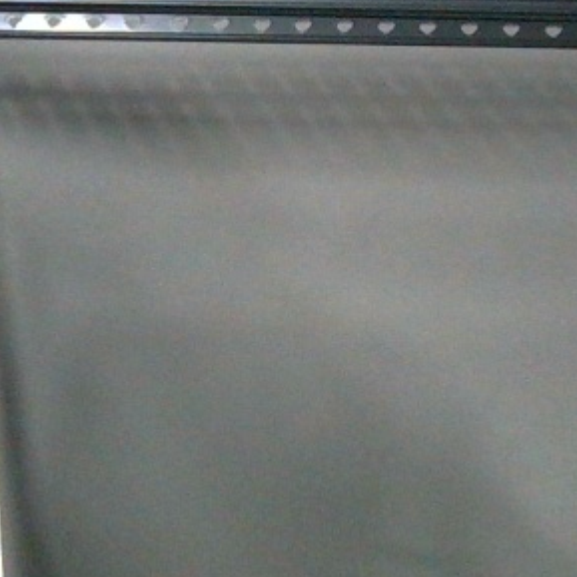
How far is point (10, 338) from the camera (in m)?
1.30
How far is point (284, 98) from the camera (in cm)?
126.5
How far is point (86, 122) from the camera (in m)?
1.26
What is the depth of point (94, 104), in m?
1.27
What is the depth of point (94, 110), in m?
1.27
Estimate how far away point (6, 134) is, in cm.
133.2
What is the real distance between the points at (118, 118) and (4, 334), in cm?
41.7
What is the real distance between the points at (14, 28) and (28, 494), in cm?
92.4
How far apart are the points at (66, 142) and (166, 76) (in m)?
0.30
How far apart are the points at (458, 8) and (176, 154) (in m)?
0.77
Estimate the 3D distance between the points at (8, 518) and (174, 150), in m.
0.77
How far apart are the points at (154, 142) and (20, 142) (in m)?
0.25
